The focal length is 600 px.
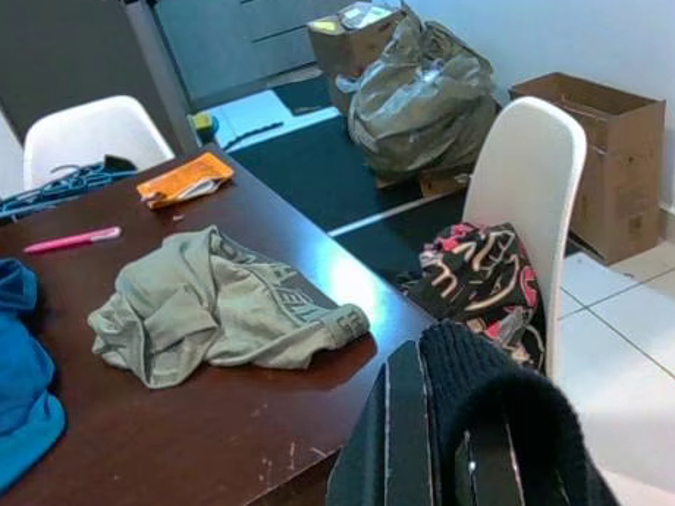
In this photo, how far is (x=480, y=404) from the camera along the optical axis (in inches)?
2.97

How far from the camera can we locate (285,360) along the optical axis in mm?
454

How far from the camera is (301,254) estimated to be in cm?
62.4

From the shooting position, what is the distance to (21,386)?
523 mm

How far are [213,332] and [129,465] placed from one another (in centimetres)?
12.2

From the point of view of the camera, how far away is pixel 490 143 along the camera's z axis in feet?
2.655

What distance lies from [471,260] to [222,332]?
343 mm

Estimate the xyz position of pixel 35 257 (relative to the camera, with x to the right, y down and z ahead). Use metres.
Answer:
(-0.392, 0.007, 0.823)

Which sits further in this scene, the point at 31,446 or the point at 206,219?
the point at 206,219

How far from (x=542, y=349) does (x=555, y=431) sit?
0.646 metres

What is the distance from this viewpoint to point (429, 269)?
0.750 meters

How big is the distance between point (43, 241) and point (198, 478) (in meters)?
0.581

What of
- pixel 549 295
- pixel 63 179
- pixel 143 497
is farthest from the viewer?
pixel 63 179

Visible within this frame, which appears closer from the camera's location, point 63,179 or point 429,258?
point 429,258

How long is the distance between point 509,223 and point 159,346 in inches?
18.45

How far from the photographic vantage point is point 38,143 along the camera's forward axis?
1307 millimetres

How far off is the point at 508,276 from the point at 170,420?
426mm

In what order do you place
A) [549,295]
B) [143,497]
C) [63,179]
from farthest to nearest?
[63,179] > [549,295] > [143,497]

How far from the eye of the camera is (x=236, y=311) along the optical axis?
51.1 centimetres

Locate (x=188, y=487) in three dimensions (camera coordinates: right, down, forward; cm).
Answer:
(-9.7, 15.3, 39.5)

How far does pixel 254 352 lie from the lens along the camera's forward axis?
18.34 inches

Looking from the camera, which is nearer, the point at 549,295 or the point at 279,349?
the point at 279,349

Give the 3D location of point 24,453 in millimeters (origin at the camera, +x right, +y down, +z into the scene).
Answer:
(-235, 152, 467)
